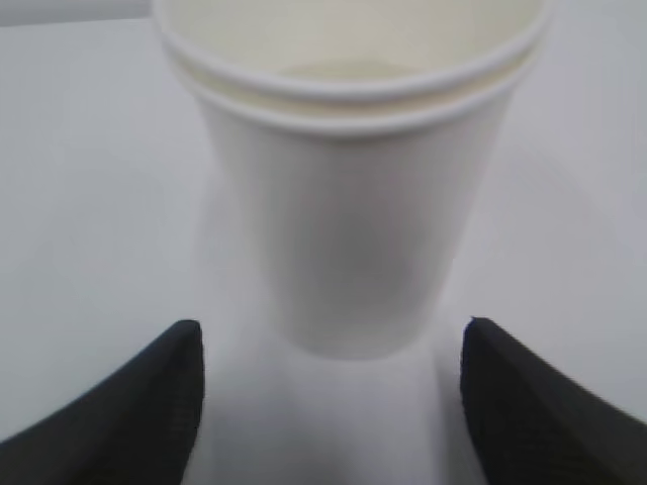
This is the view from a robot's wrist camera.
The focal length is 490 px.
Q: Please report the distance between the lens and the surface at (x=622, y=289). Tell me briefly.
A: Somewhere near 16.6cm.
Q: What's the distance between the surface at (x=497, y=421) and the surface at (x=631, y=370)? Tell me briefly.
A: Estimated: 7.1cm.
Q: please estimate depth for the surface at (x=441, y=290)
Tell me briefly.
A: Its depth is about 16.1cm.
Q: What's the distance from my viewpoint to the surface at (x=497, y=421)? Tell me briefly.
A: I'd estimate 9.7cm.
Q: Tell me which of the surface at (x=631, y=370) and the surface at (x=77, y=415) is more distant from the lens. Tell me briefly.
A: It's the surface at (x=631, y=370).
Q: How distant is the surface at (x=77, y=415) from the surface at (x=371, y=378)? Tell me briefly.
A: Straight line: 7.8cm.
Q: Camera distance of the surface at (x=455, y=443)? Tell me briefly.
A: Maybe 12.5cm.
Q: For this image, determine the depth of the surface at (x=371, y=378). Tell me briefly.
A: 13.7cm or so.
